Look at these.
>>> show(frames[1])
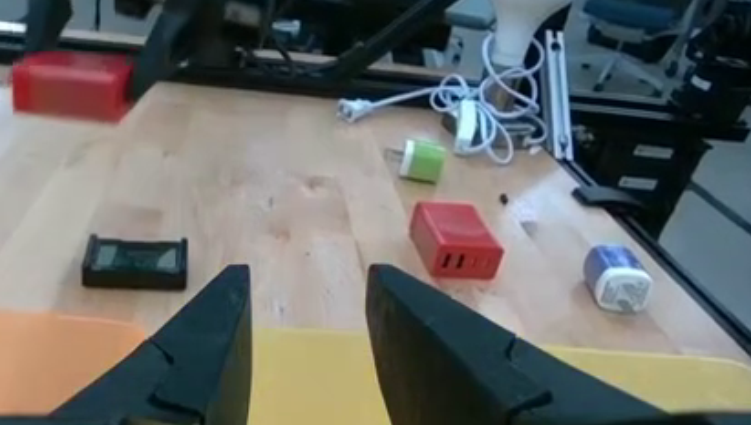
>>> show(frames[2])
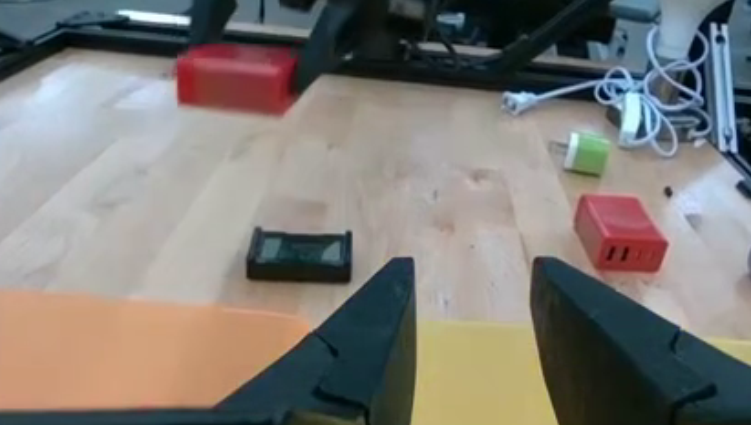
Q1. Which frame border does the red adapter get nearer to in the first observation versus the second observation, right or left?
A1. left

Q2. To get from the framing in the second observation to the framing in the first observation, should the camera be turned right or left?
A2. right

